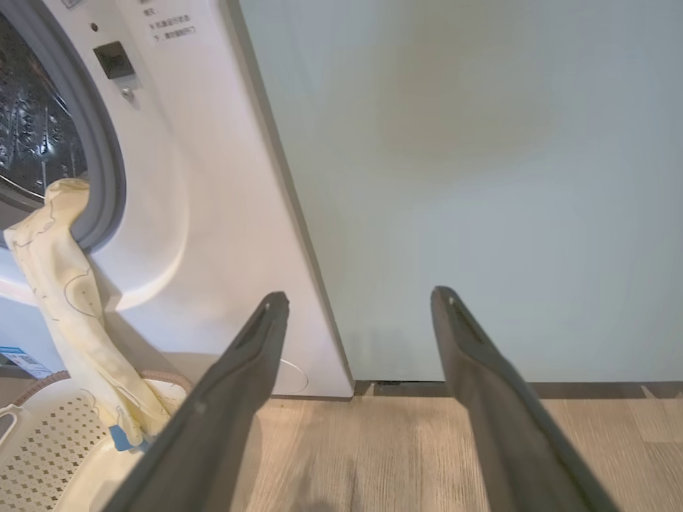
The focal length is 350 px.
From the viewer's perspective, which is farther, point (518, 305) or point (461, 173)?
point (518, 305)

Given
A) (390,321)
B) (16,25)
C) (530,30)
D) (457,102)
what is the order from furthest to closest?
(390,321) > (16,25) > (457,102) > (530,30)

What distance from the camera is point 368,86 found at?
0.705 ft

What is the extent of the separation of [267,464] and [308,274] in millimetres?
320

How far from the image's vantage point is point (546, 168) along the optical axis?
0.231 m

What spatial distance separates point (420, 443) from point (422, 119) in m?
0.426

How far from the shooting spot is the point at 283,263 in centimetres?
33.4

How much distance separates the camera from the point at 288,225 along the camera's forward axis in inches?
11.85

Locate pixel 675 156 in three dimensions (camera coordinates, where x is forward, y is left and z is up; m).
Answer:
(0.211, -0.224, 0.067)

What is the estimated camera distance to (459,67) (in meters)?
0.200

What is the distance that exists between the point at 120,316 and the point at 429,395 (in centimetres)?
43.4

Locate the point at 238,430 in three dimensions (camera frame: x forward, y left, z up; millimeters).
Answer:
(72, 21, -36)

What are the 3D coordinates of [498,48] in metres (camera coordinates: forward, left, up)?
(0.190, -0.089, 0.119)

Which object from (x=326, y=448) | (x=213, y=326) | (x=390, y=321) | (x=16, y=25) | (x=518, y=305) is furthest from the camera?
(x=326, y=448)

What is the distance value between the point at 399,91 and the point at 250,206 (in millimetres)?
150

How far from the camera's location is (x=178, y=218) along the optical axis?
0.327 meters

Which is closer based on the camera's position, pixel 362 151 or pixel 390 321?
pixel 362 151

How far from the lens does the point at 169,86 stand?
0.235 m

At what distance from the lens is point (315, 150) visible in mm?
250

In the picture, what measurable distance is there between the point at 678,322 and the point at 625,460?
0.213 meters

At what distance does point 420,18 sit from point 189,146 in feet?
0.599

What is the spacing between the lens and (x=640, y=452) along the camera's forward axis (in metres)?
0.400

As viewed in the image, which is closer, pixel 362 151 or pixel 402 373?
pixel 362 151
